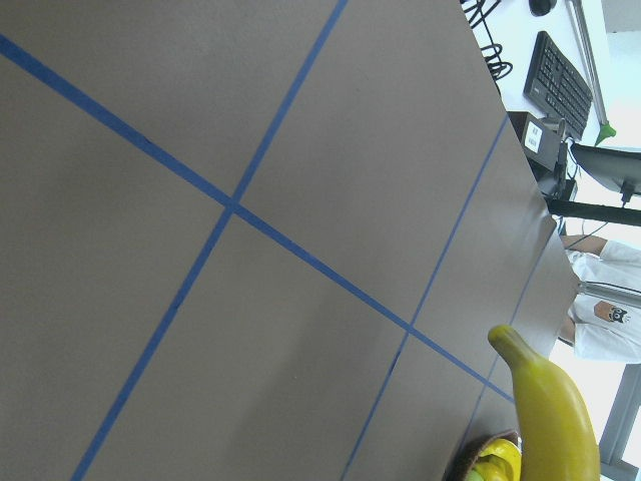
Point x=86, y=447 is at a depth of 375 millimeters.
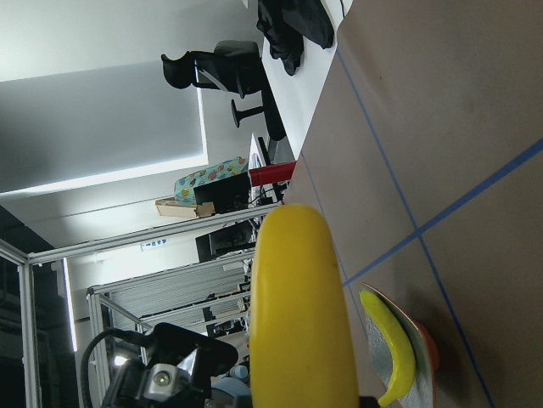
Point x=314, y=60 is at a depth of 1175 millimeters.
